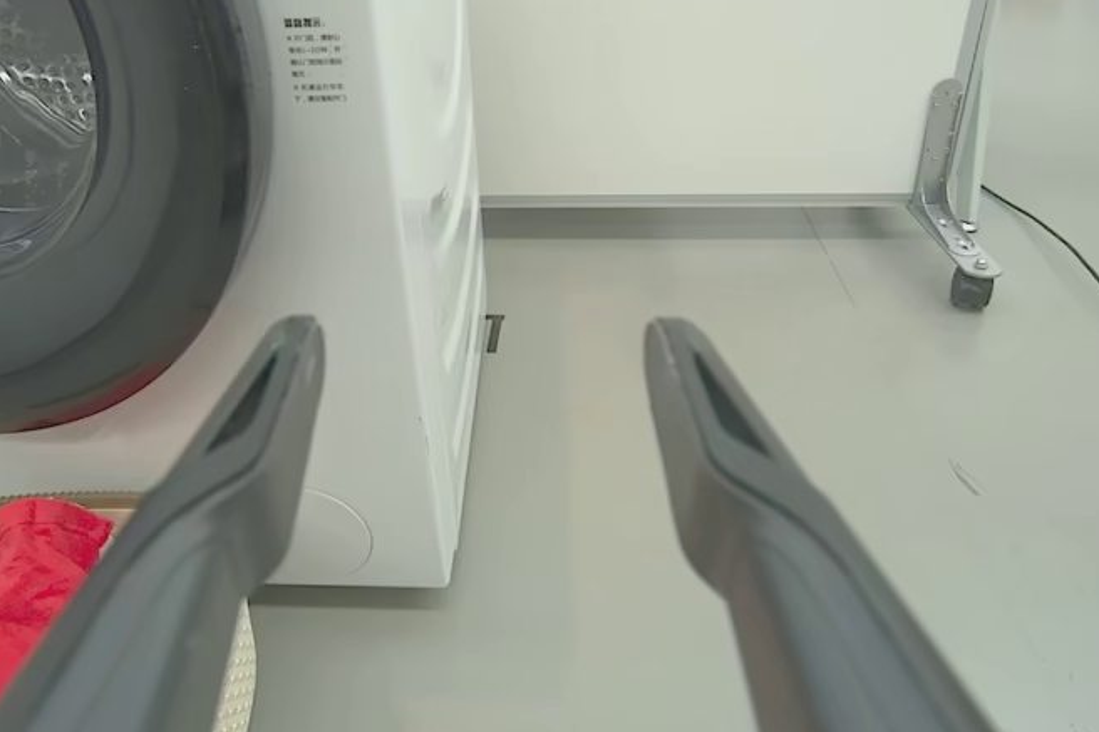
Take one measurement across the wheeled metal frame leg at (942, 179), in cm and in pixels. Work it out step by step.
Actual size ≈ 26.3 cm
Endpoints: (928, 107), (969, 309)
Size in the image = √((969 - 928)² + (309 - 107)²) = 206 px
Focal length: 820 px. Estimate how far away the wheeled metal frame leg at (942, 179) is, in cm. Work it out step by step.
Depth = focal length · actual size / size in the image = 820 · 26.3 / 206 = 104.7 cm
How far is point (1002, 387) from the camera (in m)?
0.85
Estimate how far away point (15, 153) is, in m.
0.52
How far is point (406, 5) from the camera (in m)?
0.47
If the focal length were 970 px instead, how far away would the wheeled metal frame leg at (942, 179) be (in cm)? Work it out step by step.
Depth = focal length · actual size / size in the image = 970 · 26.3 / 206 = 123.8 cm
